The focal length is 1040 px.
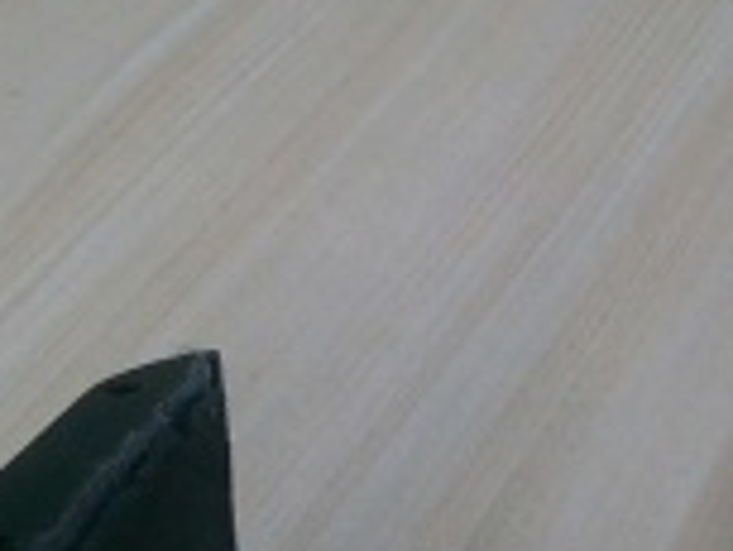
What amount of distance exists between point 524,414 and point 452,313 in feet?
0.07

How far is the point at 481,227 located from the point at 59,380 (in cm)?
6.9

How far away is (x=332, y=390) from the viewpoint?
0.511 ft

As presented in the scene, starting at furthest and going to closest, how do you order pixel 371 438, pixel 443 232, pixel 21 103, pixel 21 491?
pixel 21 103
pixel 443 232
pixel 371 438
pixel 21 491

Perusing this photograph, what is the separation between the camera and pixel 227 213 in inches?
6.96

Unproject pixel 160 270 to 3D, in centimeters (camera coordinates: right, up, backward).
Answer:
(-3.1, 0.0, -17.0)

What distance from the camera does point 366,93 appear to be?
0.631 ft

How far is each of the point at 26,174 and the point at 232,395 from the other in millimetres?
57

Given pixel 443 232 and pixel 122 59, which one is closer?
pixel 443 232

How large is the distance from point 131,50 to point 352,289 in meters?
0.07

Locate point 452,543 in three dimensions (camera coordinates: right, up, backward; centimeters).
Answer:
(1.2, -3.7, -14.0)

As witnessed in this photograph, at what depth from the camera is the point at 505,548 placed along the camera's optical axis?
139 mm

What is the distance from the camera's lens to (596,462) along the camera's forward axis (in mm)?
146

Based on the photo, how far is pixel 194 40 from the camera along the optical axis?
0.20m

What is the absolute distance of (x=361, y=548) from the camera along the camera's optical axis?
0.461 ft

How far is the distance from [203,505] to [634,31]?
145mm

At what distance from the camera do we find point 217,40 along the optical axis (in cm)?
20.2

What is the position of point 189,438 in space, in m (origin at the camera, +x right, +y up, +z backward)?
(-0.014, -0.013, -0.087)

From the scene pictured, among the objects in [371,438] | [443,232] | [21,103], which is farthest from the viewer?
[21,103]

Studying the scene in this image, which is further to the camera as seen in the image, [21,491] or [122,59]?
[122,59]

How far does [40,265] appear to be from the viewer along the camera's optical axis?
0.17 m

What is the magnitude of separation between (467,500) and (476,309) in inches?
1.29
